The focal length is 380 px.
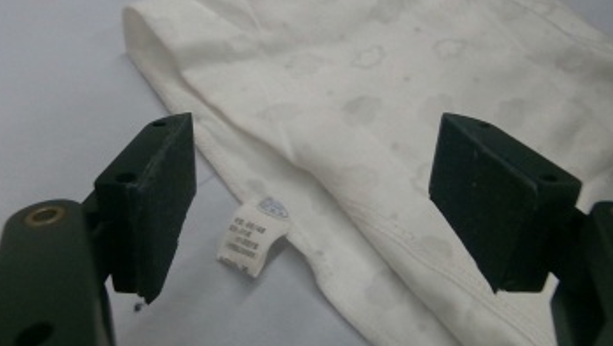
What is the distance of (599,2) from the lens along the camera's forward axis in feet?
0.98

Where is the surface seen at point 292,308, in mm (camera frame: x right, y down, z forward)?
(-5, 49, 136)

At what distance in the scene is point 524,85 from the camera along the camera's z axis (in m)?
0.22

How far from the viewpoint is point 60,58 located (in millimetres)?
157

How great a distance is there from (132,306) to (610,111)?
0.888 ft

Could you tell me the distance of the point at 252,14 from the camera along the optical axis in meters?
0.19

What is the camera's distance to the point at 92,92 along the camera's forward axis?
0.15m

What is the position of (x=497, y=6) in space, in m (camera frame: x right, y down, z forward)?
(0.124, -0.108, 0.251)

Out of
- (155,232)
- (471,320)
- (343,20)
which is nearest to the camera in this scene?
(155,232)

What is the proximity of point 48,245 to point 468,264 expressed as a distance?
14.7 cm

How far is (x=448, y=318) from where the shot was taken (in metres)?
0.15

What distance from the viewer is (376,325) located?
0.462ft

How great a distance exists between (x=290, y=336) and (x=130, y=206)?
0.273 feet

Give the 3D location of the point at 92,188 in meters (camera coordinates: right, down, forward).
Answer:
(-0.079, 0.006, 0.136)

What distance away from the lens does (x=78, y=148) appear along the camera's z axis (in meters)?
0.14

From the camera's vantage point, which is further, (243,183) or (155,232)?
(243,183)

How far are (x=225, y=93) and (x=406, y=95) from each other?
8.9cm

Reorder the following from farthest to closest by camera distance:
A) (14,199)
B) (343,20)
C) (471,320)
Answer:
(343,20) > (471,320) > (14,199)

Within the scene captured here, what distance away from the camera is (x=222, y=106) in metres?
0.17

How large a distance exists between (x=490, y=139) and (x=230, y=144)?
0.10 meters

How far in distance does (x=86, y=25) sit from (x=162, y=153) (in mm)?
126

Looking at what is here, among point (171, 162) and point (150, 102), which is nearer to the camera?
point (171, 162)

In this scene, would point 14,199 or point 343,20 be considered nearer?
point 14,199
